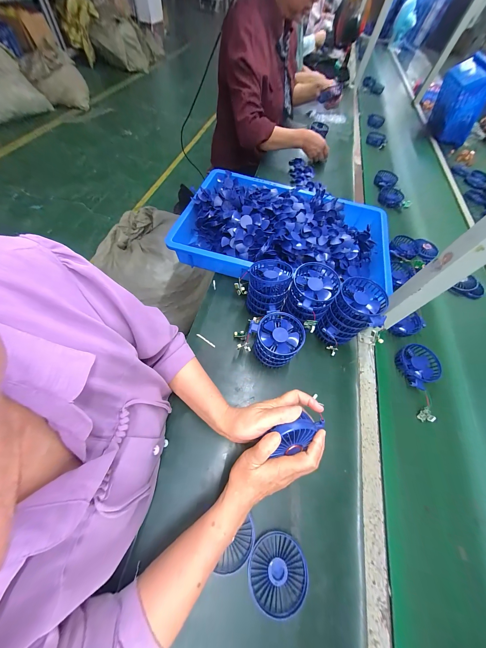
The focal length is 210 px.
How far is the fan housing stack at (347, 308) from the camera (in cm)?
45.7
